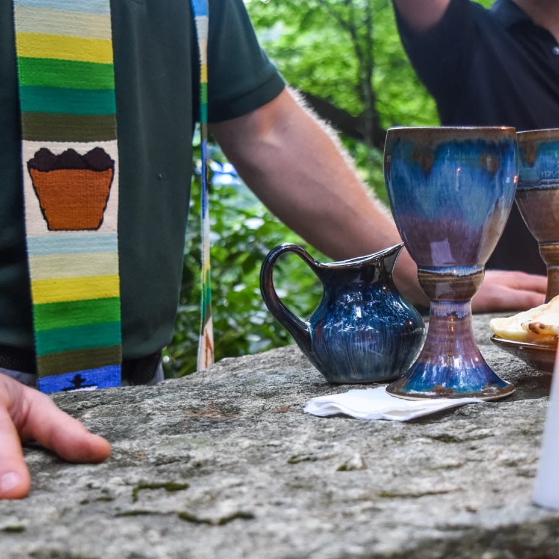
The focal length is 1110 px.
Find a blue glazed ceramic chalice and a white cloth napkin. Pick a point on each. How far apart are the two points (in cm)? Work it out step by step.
Blue glazed ceramic chalice: pixel (450, 244), depth ≈ 78.8 cm
White cloth napkin: pixel (380, 404), depth ≈ 79.1 cm
Gap in the image plane ≈ 12.5 cm
Depth gap = 79.1 - 78.8 = 0.3 cm
Distance = √(gap in the image plane² + depth gap²) = √(12.5² + 0.3²) = 12.5 cm
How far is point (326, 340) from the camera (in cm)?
88.3
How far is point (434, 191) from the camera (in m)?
0.771
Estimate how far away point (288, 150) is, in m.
1.153
